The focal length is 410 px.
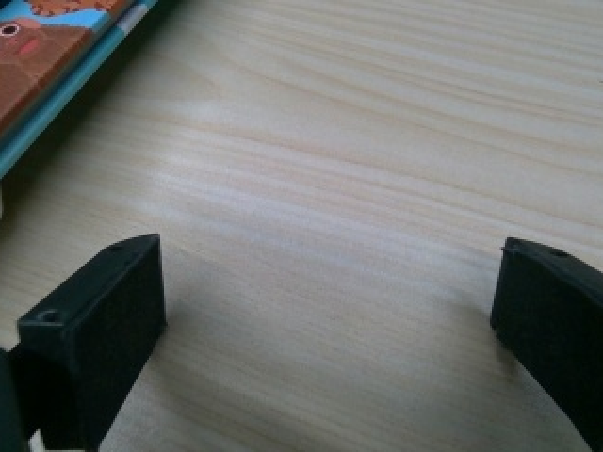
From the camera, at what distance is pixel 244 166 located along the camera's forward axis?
0.123 m

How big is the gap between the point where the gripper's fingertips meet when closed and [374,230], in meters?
0.016

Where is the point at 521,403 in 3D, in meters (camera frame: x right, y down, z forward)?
(0.049, 0.040, 0.093)

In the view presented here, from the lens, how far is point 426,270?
10.8cm

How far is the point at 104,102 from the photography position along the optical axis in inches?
5.30

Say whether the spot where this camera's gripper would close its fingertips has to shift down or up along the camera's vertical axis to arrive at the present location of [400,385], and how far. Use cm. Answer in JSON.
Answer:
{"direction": "down", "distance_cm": 3.0}

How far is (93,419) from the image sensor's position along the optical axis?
0.061 meters

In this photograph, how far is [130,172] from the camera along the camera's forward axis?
121 mm

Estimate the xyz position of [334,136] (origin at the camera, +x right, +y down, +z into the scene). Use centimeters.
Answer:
(1.0, -2.8, 13.0)

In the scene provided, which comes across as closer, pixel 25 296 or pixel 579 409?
pixel 579 409

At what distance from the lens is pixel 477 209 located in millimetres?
117

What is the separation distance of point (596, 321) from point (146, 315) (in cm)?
7.6

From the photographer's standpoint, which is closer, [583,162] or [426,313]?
[426,313]

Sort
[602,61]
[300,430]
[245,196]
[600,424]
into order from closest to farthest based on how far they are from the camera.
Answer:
[600,424] < [300,430] < [245,196] < [602,61]

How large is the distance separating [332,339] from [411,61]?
0.105 m

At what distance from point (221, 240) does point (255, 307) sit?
2.1 centimetres

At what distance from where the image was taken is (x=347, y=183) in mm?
121

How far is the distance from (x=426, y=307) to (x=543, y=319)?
3.0 cm

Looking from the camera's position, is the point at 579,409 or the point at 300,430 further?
the point at 300,430

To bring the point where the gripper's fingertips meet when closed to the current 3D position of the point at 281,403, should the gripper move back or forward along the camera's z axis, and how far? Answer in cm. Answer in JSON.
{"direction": "back", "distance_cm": 2.2}

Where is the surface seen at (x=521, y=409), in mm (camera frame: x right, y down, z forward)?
(49, 41, 92)

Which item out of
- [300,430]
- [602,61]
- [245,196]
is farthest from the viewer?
[602,61]

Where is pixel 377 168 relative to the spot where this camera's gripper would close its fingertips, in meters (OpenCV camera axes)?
(0.018, -0.024, 0.011)

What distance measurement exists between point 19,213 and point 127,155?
0.034 metres

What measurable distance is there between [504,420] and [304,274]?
55 millimetres

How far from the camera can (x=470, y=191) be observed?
0.120 metres

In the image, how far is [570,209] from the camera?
0.387ft
